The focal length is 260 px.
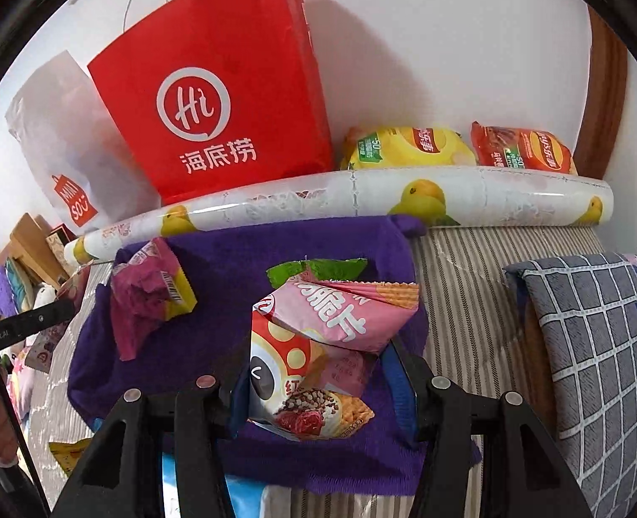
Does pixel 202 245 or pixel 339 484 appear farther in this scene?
pixel 202 245

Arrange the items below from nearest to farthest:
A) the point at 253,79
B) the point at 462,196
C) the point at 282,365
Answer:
the point at 282,365
the point at 253,79
the point at 462,196

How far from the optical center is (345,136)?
322 millimetres

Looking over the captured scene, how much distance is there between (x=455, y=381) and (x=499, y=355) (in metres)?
0.045

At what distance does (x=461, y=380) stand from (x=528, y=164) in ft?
0.936

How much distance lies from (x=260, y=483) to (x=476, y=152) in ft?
1.308

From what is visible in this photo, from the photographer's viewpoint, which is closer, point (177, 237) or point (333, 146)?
point (177, 237)

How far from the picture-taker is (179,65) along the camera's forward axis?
159 millimetres

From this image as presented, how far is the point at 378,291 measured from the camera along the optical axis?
9.0 centimetres

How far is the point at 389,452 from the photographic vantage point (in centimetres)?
11.0

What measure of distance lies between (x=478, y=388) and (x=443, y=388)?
0.125m

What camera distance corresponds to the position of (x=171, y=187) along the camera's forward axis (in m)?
0.283

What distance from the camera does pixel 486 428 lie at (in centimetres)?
5.5

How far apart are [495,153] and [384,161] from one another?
0.507 feet

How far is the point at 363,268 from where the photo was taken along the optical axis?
0.211 m

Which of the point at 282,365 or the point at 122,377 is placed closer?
the point at 282,365

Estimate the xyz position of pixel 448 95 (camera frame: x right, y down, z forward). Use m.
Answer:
(0.177, -0.226, 0.271)

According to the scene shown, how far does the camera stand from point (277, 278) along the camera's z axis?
161mm

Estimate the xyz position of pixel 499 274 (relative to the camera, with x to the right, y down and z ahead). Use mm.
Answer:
(173, 13, 202)

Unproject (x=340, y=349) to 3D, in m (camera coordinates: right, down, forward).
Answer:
(0.008, 0.032, 0.087)

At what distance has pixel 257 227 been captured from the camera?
241 mm

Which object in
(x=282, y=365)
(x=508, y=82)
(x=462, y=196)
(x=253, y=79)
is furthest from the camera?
(x=508, y=82)

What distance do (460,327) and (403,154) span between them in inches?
7.58
